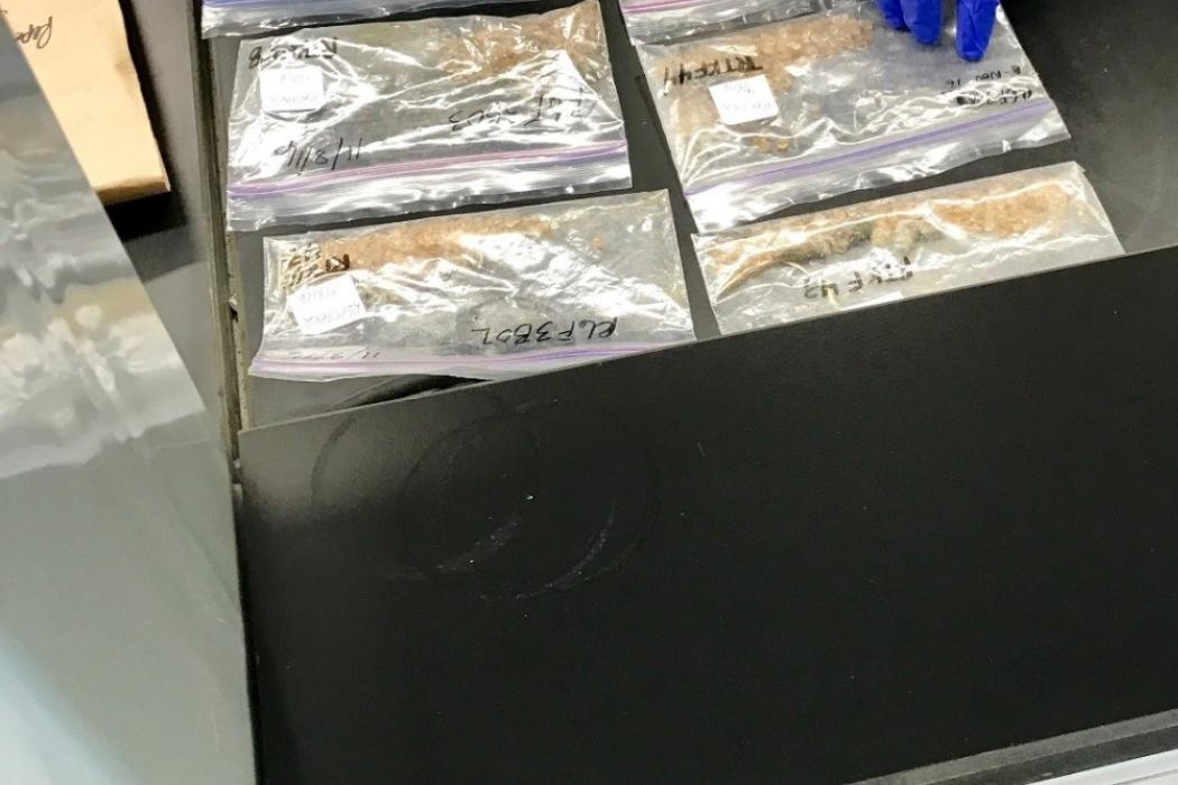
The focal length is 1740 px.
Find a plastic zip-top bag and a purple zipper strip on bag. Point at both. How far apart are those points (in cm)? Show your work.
Plastic zip-top bag: pixel (475, 293), depth ≈ 73.4 cm
Purple zipper strip on bag: pixel (456, 361), depth ≈ 71.1 cm
Offset in the image plane ≈ 3.0 cm
Depth offset = 73.4 - 71.1 = 2.3 cm
Total distance = √(offset in the image plane² + depth offset²) = √(3.0² + 2.3²) = 3.8 cm
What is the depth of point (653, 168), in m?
0.779
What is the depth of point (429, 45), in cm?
81.5
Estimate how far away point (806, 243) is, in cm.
75.0
